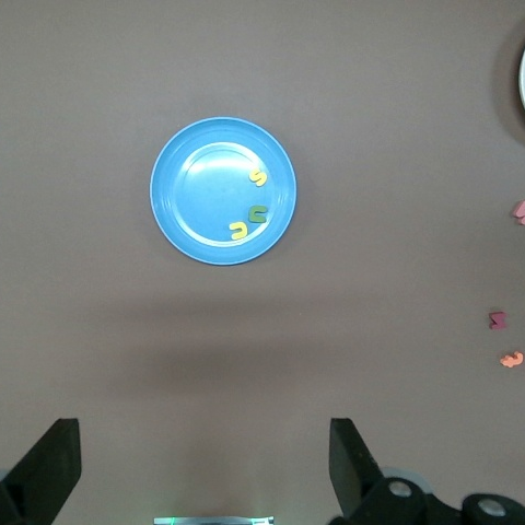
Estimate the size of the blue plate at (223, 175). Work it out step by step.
Physical size: about 19.7 cm
Opposite edges: (223, 117), (223, 264)
Size in pixels = 264 - 117 = 147 px
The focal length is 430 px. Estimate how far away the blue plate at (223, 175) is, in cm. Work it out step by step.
Distance = focal length * physical size / size in pixels = 430 * 19.7 / 147 = 57.6 cm
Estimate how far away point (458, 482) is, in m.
0.678
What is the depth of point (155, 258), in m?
0.610
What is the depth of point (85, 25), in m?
0.556
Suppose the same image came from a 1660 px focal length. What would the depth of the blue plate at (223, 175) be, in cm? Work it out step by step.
Distance = focal length * physical size / size in pixels = 1660 * 19.7 / 147 = 222.5 cm
